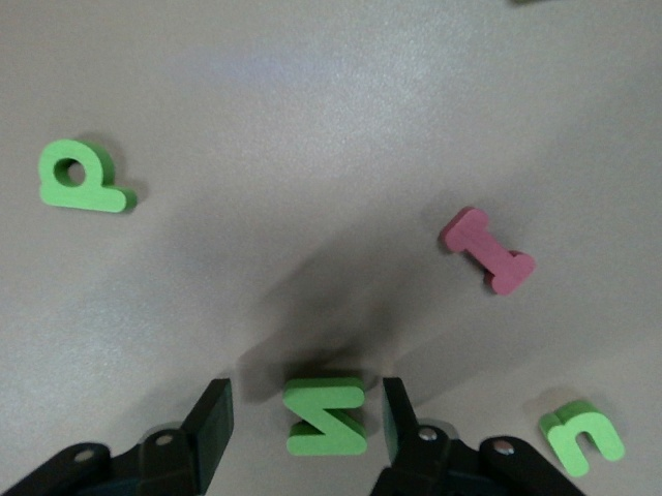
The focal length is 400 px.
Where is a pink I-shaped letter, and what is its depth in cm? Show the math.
Position in the image: (488, 251)
Endpoints: (452, 219), (521, 283)
Size in pixels = sqrt((521 - 452)**2 + (283 - 219)**2) = 94 px
True size ~ 3.4 cm
Depth = focal length * true size / size in pixels = 400 * 3.4 / 94 = 14.5 cm
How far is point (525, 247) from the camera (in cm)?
14.6
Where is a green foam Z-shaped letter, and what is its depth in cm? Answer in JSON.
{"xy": [328, 416], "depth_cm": 15.5}
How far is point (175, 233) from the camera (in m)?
0.151
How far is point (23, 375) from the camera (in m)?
0.164
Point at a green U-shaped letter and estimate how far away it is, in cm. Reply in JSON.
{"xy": [575, 417], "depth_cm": 15.0}
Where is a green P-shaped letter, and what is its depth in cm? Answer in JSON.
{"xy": [79, 179], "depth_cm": 15.0}
